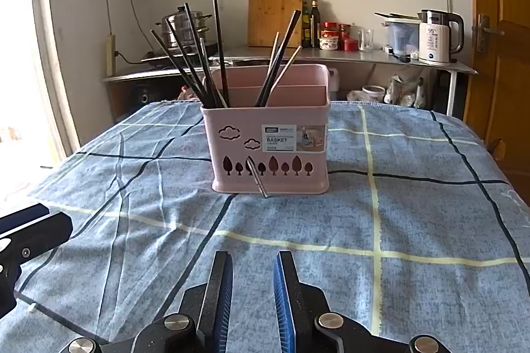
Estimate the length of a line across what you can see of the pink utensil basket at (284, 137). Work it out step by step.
True size: about 13.9 cm
Edge pixels: (205, 129), (327, 129)
Size in the image = 327 - 205 = 122 px
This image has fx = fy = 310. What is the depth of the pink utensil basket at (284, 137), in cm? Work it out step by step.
Distance from the camera = focal length * true size / size in the image = 310 * 13.9 / 122 = 35.3 cm
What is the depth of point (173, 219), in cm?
34.6
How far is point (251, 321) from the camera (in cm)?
22.6
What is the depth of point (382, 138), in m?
0.50
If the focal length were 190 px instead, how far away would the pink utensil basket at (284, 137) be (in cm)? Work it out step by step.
Distance from the camera = focal length * true size / size in the image = 190 * 13.9 / 122 = 21.6 cm
